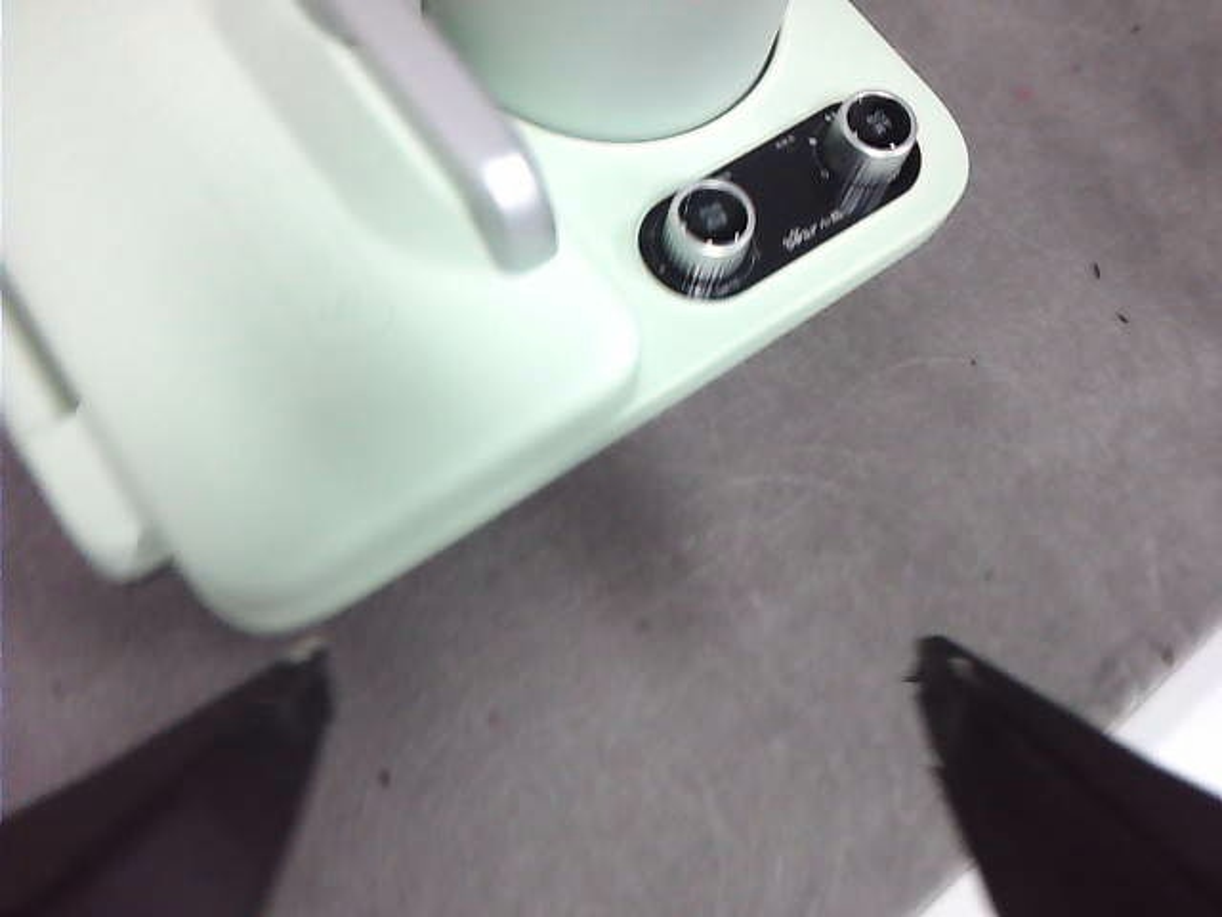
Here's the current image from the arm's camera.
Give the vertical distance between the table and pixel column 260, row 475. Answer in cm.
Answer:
Its height is 8.8 cm.
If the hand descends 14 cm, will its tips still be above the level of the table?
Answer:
Yes
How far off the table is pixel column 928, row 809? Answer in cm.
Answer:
It's 0.0 cm up.
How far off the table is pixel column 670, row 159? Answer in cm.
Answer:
It's 5.9 cm up.
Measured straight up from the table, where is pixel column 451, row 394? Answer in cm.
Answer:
It's 9.0 cm up.
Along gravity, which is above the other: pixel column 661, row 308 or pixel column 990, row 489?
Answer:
It's pixel column 661, row 308.
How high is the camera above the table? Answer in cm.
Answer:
It's 34.3 cm up.
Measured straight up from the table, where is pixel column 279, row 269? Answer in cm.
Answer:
It's 9.1 cm up.
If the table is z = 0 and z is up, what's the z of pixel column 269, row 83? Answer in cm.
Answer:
It's 9.2 cm up.
